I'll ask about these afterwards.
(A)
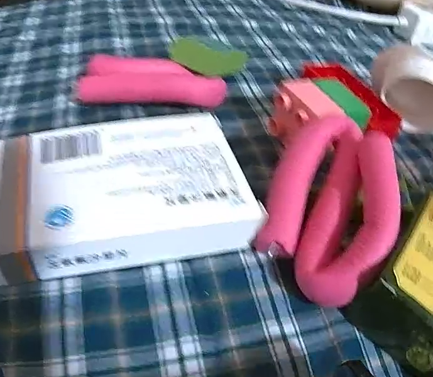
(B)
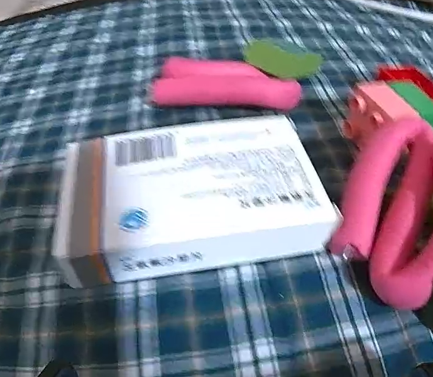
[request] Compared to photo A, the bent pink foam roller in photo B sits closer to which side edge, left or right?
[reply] right
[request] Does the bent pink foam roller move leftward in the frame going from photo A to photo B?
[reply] no
